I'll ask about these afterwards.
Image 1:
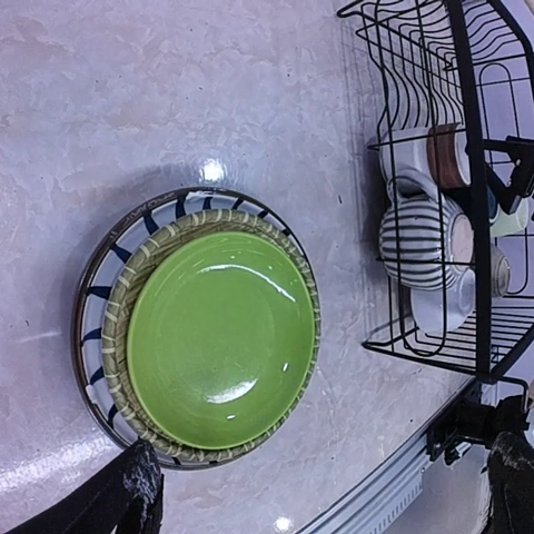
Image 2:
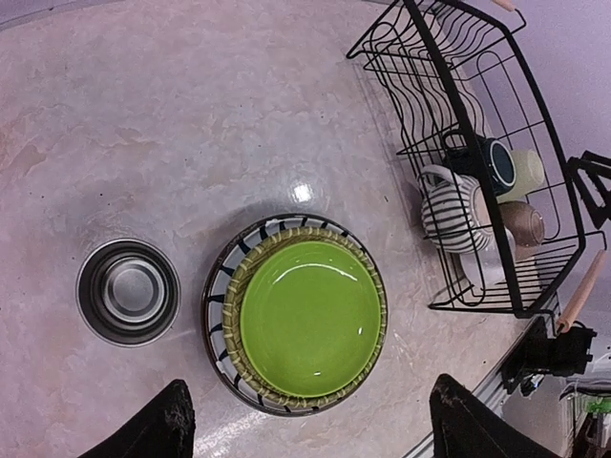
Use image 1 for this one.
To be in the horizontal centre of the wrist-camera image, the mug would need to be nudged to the left.
